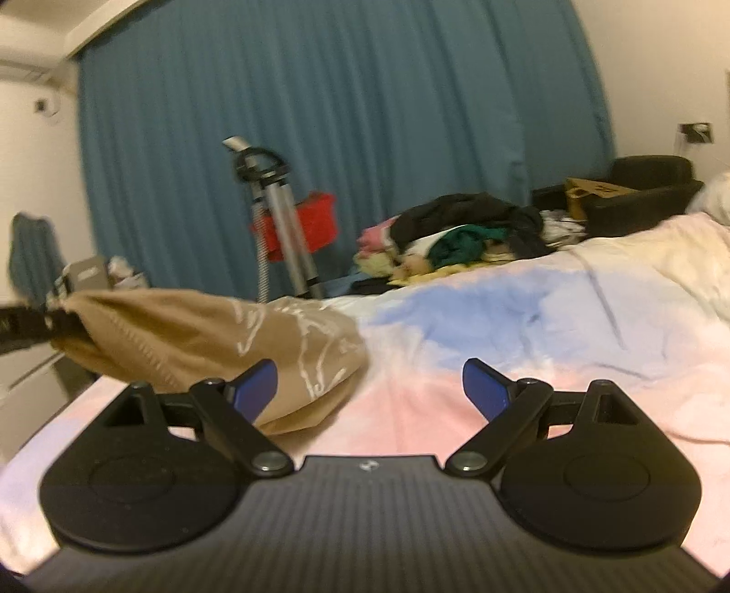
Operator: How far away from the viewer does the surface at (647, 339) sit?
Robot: I'd estimate 0.274 meters.
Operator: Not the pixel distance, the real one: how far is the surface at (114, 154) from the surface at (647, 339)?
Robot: The distance is about 2.326 meters.
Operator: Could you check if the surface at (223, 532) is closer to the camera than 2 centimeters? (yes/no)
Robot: No
